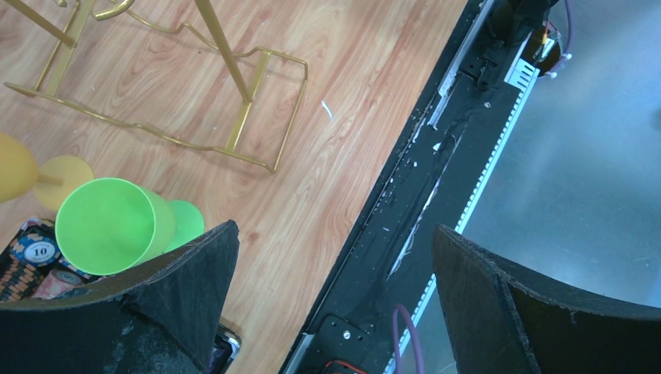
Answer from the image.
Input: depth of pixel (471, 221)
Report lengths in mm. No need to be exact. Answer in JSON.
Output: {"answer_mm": 493}
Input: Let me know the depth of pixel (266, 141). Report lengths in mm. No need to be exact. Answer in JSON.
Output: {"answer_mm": 478}
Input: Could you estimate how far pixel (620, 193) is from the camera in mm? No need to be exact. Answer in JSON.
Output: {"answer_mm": 524}
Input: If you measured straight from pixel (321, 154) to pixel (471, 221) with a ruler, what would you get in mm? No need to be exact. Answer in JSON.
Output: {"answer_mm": 240}
